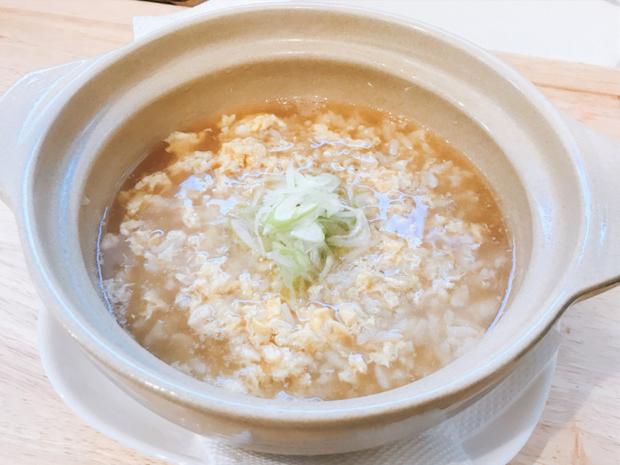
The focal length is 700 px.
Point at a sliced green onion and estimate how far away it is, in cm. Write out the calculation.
Location: (300, 225)
Opposite edges: (230, 222), (369, 228)
Span in pixels = √((369 - 230)² + (228 - 222)²) = 139 px
True span ≈ 4.6 cm
Distance = focal length × true span / span in pixels = 700 × 4.6 / 139 = 23.2 cm
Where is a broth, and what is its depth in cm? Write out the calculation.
Location: (340, 284)
Opposite edges: (101, 249), (512, 255)
Span in pixels = √((512 - 101)² + (255 - 249)²) = 411 px
True span ≈ 13.4 cm
Distance = focal length × true span / span in pixels = 700 × 13.4 / 411 = 22.8 cm
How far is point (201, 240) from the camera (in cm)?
23.1
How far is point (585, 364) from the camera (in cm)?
22.5
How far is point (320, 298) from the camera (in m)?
0.219
